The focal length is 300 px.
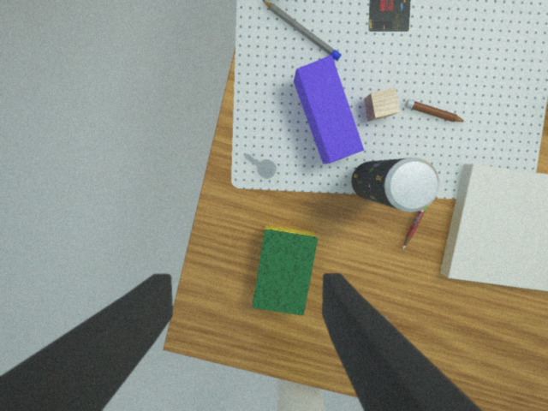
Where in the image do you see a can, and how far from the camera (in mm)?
[397, 182], 284 mm

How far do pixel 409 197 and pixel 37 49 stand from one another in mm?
1453

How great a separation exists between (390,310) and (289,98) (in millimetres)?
341

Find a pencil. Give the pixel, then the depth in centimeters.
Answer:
(413, 226), 41.6 centimeters

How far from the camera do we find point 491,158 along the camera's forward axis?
1.357 feet

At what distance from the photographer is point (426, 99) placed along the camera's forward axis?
404 mm

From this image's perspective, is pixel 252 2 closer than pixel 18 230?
Yes

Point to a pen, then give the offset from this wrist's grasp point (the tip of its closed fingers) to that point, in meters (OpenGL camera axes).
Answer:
(433,111), offset (0.225, 0.163, -0.272)

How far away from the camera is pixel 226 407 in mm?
1307

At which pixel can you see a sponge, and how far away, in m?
[284, 270], 0.400 m

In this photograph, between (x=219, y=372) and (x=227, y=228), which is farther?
(x=219, y=372)

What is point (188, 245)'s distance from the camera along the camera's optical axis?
428 millimetres

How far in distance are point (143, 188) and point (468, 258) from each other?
1122 mm

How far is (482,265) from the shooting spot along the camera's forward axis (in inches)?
16.15

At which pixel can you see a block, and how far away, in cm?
(381, 104), 37.5 cm

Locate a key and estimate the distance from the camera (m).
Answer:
(263, 166), 0.411 m

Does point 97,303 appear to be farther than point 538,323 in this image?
Yes

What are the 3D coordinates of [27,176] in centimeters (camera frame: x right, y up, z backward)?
(-98.4, 11.5, -118.3)

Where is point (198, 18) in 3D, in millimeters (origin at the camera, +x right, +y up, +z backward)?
(-285, 704, -1112)

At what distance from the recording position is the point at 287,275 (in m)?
0.400

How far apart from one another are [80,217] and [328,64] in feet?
4.014

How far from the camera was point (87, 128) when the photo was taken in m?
1.161

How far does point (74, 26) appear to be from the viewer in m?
1.115
